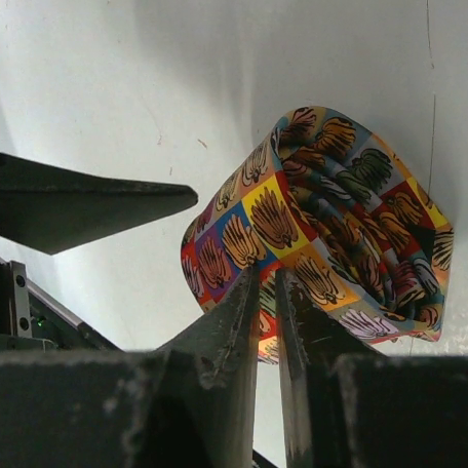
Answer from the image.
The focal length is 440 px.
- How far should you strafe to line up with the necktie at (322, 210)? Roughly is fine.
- Probably 0.02 m right.
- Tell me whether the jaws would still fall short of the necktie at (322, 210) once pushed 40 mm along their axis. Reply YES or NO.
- NO
